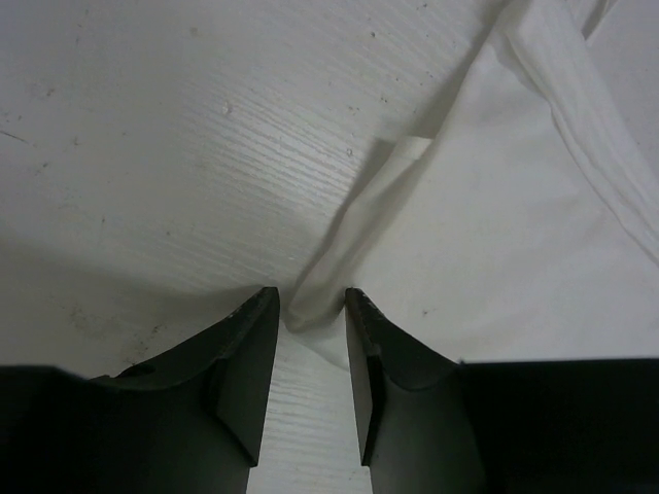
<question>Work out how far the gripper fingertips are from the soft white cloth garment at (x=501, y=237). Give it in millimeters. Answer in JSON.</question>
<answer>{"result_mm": 113}</answer>
